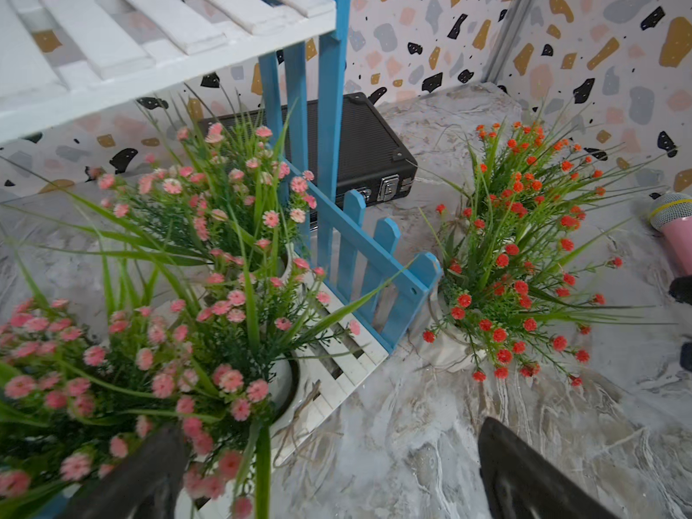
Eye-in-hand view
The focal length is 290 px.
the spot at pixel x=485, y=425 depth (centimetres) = 9
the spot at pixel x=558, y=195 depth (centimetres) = 29
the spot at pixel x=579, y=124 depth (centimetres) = 64
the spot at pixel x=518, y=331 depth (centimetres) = 24
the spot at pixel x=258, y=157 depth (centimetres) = 21
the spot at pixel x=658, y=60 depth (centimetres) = 52
